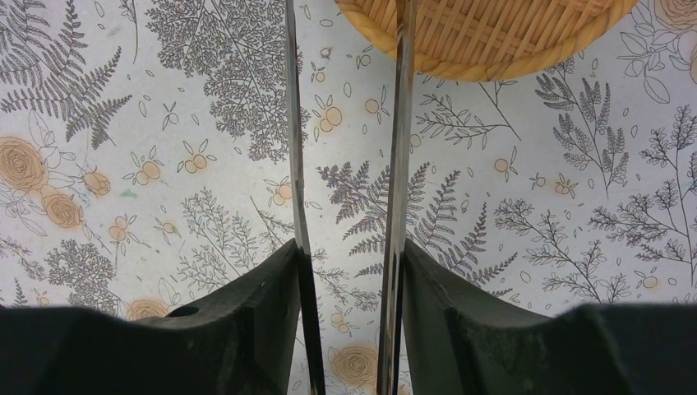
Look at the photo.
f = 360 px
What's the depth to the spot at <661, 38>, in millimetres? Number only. 191
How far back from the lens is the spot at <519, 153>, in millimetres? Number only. 218
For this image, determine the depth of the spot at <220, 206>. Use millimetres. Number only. 247
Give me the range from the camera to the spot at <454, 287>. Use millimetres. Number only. 92
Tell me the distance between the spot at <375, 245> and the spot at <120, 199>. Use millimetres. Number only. 185
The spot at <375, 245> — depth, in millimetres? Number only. 247
